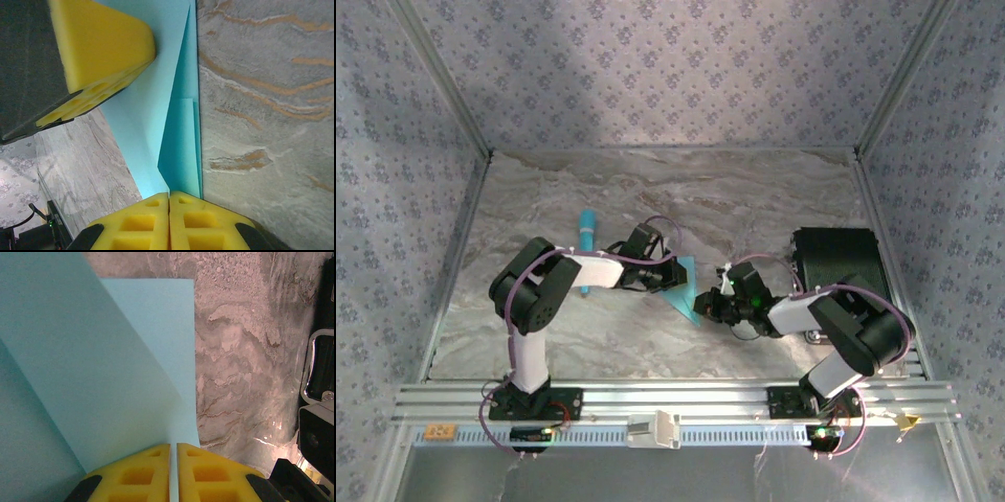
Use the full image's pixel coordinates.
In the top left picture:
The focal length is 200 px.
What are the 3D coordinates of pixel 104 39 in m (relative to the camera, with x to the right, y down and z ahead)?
(-0.023, -0.031, 0.073)

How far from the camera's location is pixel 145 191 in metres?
0.12

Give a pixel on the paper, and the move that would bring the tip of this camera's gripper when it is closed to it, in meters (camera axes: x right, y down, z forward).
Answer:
(151,114), offset (-0.009, -0.041, 0.009)

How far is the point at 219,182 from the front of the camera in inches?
3.08

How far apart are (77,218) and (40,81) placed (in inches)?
10.40

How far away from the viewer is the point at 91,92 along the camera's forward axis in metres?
0.08

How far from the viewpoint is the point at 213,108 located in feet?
0.25

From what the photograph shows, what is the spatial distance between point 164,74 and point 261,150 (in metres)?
0.05

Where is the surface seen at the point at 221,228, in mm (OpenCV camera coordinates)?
(16, 31, 61)

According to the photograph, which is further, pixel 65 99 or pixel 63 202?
pixel 63 202

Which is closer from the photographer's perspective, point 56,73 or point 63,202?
point 56,73

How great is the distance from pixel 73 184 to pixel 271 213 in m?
0.27

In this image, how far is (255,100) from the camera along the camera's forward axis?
63mm

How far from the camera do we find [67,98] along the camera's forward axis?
7.2 centimetres

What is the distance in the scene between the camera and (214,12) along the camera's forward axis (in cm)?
7.0

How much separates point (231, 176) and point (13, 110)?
0.08m

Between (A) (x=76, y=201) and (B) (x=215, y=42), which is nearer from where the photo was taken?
(B) (x=215, y=42)

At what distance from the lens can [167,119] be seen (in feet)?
0.30
